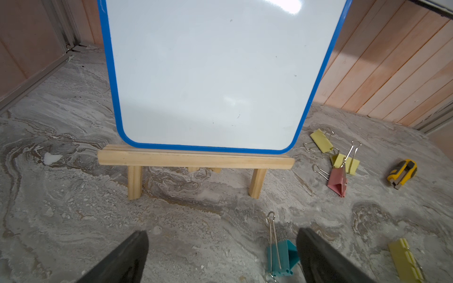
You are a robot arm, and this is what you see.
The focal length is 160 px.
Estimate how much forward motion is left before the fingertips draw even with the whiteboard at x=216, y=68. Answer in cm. 10.0 centimeters
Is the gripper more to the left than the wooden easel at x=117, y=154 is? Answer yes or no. no
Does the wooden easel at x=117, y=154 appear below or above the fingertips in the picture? above
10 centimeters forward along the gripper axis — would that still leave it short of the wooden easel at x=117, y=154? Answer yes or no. no
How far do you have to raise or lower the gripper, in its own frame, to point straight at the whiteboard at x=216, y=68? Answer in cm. 8.1 centimeters up
